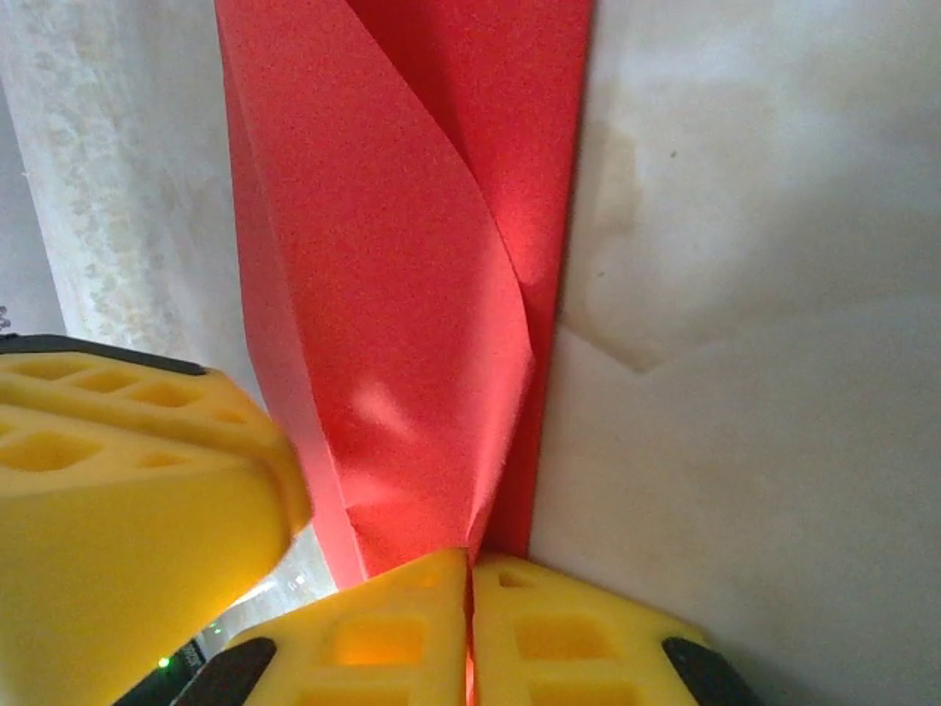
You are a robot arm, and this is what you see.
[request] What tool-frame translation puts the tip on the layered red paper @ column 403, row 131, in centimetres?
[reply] Left by 1.0 cm, up by 6.6 cm and forward by 1.7 cm
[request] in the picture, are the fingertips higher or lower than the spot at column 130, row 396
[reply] Lower
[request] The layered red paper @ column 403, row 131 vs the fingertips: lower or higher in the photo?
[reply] Higher
